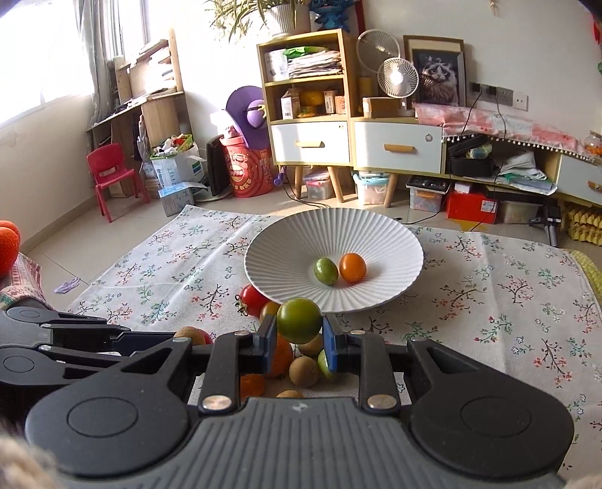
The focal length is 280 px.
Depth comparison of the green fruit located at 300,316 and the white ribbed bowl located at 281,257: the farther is the white ribbed bowl.
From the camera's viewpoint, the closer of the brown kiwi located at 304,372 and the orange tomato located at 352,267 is the brown kiwi.
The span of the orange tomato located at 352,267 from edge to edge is 3.4 cm.
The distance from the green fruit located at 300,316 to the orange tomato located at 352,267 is 18.5 cm.
